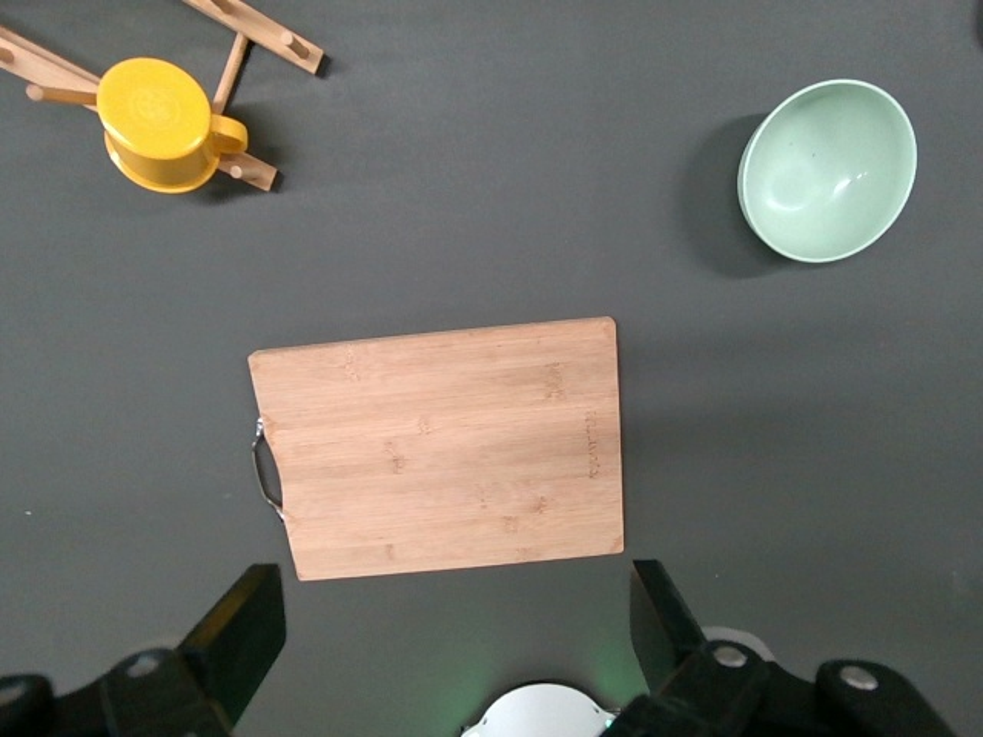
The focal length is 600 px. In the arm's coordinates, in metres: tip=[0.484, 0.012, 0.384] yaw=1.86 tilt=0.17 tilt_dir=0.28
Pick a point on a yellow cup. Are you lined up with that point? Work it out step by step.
Yellow cup: at (155, 123)
Spot straight below the gripper: (484, 336)
Error right in the image ≈ -0.209 m
Error up in the image ≈ 0.167 m
Image right, in the arm's axes = (cos(yaw), sin(yaw)) = (cos(1.86), sin(1.86)) = (-0.285, 0.958)
Image up, in the arm's axes = (-sin(yaw), cos(yaw)) = (-0.958, -0.285)
Move = error right · image right + error up · image up = -0.209 · (-0.285, 0.958) + 0.167 · (-0.958, -0.285) = (-0.100, -0.248) m
Target = tip + move = (0.484, 0.012) + (-0.100, -0.248) = (0.384, -0.236) m
Length of the move = √((-0.100)² + (-0.248)²) = 0.267 m
Lined up (within 0.02 m)? 0.267 ≥ 0.02, so no
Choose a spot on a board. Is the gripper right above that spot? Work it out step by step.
Board: at (440, 449)
Spot straight below the gripper: (484, 336)
Error right in the image ≈ -0.045 m
Error up in the image ≈ -0.108 m
Image right, in the arm's axes = (cos(yaw), sin(yaw)) = (cos(1.86), sin(1.86)) = (-0.285, 0.958)
Image up, in the arm's axes = (-sin(yaw), cos(yaw)) = (-0.958, -0.285)
Move = error right · image right + error up · image up = -0.045 · (-0.285, 0.958) + (-0.108) · (-0.958, -0.285) = (0.116, -0.012) m
Target = tip + move = (0.484, 0.012) + (0.116, -0.012) = (0.600, 0.000) m
Length of the move = √(0.116² + (-0.012)²) = 0.117 m
Lined up (within 0.02 m)? 0.117 ≥ 0.02, so no
